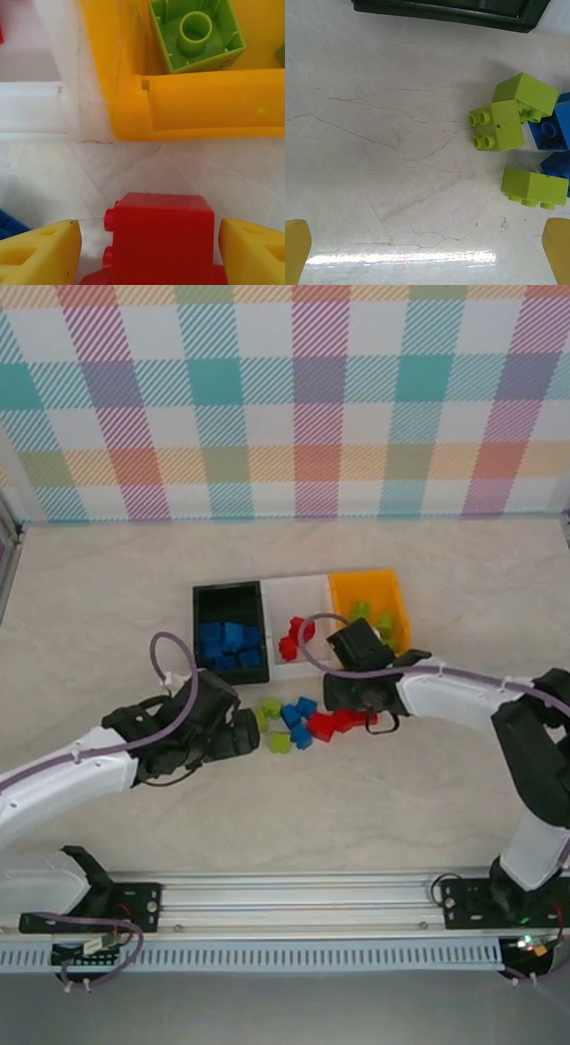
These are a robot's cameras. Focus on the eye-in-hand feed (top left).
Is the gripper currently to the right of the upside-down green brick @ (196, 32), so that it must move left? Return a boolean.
false

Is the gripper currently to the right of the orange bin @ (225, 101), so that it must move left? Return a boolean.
false

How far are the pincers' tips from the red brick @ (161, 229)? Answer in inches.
0.3

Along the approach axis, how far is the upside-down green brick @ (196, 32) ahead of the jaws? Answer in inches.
1.9

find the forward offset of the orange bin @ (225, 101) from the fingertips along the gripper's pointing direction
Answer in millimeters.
6

